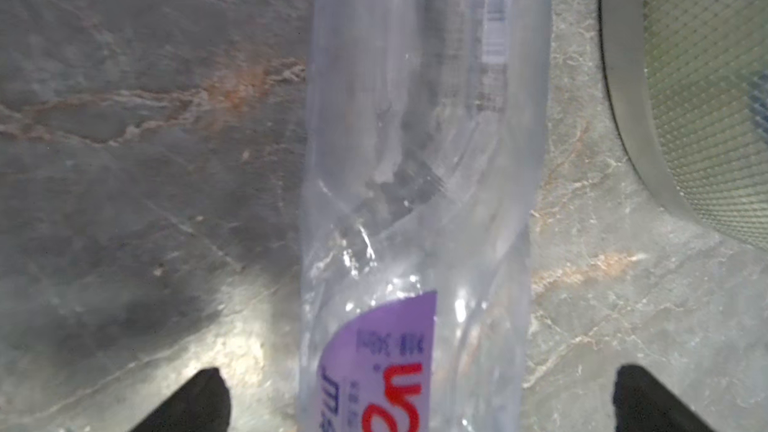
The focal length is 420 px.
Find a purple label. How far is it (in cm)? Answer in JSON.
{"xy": [374, 367], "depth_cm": 7.9}
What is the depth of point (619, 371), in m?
0.096
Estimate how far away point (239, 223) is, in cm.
11.2
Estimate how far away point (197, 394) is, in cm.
8.5
